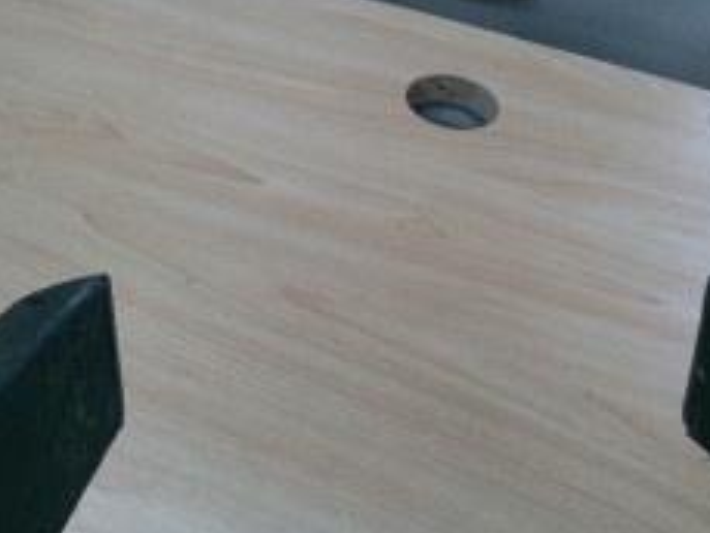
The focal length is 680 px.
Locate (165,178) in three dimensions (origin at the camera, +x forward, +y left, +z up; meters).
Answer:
(0.295, 0.083, 0.039)

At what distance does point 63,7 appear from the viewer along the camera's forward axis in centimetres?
38.2

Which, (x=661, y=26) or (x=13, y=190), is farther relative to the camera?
(x=661, y=26)

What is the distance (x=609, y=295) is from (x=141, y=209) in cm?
19.6

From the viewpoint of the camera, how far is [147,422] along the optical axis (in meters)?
0.216

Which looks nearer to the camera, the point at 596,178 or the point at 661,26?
the point at 596,178

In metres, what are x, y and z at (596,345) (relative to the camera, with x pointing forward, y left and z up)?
(0.257, -0.092, -0.030)

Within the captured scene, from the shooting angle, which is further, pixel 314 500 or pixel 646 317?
pixel 646 317

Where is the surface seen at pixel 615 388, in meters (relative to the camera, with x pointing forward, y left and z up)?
(0.245, -0.094, -0.044)

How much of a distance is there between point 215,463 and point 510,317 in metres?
0.123

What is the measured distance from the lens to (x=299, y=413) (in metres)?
0.224

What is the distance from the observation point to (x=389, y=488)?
0.210 metres

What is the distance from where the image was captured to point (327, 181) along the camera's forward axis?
0.305m

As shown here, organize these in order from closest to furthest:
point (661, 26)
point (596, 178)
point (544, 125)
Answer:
point (596, 178), point (544, 125), point (661, 26)

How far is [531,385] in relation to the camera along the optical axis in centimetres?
24.2

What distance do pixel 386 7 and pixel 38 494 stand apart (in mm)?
398

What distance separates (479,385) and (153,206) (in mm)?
151

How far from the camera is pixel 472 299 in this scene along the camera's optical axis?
26.7 cm

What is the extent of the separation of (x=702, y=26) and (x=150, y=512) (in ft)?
6.659

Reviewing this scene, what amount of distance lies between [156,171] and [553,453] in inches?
7.85

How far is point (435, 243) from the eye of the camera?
0.938ft

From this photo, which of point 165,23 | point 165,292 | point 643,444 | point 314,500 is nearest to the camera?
point 314,500

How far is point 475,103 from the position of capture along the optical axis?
362 millimetres
